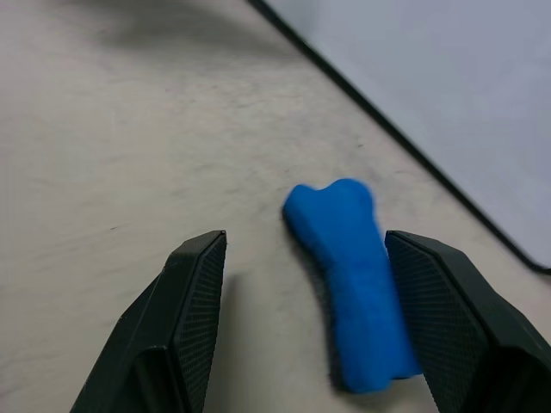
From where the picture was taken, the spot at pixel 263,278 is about one hundred twenty-one millimetres away.
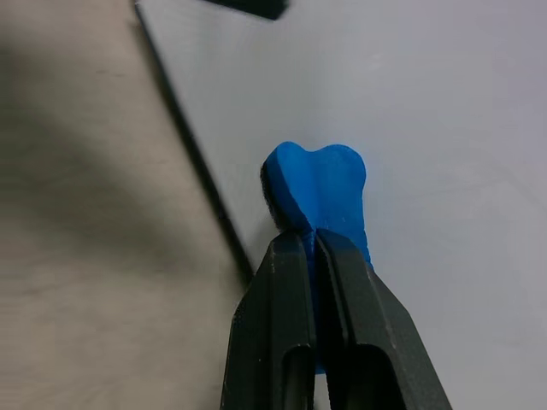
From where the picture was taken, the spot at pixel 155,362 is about one hundred seven millimetres away.
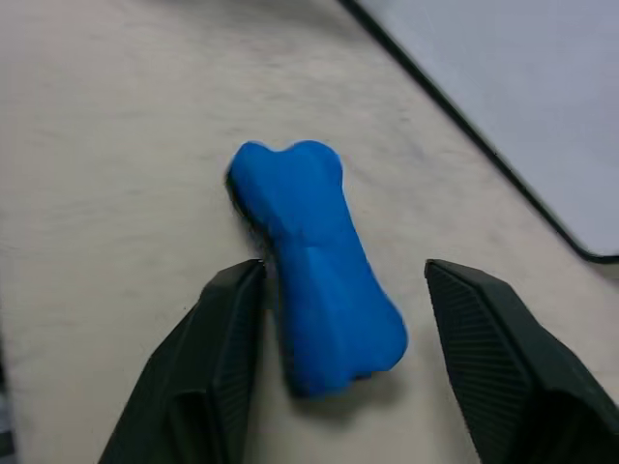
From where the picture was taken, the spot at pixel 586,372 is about sixty-one millimetres away.
